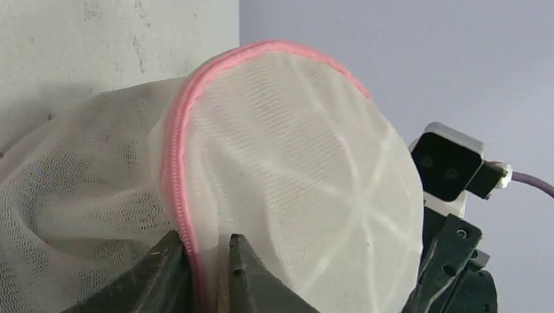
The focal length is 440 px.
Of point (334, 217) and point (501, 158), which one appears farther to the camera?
point (501, 158)

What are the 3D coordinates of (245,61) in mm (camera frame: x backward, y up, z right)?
(-161, 34, -12)

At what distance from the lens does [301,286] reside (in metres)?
0.147

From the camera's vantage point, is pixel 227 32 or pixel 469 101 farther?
pixel 469 101

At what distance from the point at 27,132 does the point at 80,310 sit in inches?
5.94

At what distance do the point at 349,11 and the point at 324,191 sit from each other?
59.2cm

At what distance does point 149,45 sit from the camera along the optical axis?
338 millimetres

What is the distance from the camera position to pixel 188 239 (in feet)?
0.400

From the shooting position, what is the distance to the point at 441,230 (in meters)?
0.280

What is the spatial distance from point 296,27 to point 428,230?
0.494 metres

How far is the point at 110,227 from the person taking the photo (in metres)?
0.149

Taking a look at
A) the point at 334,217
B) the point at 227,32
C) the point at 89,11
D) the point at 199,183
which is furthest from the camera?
the point at 227,32

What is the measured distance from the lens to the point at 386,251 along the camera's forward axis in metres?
0.183

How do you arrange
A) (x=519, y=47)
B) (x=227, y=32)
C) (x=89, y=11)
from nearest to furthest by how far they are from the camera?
(x=89, y=11), (x=227, y=32), (x=519, y=47)

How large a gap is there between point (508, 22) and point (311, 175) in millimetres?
638

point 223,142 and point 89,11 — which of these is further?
point 89,11

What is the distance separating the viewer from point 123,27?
0.294 metres

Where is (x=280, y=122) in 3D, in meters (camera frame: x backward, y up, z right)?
(-0.160, 0.012, 0.001)

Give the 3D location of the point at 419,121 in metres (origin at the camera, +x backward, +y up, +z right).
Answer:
(-0.713, 0.052, 0.216)

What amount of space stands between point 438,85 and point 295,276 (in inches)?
24.45

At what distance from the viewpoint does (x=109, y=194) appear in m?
0.154

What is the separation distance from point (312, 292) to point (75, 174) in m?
0.099

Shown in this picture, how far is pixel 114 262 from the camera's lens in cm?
14.9
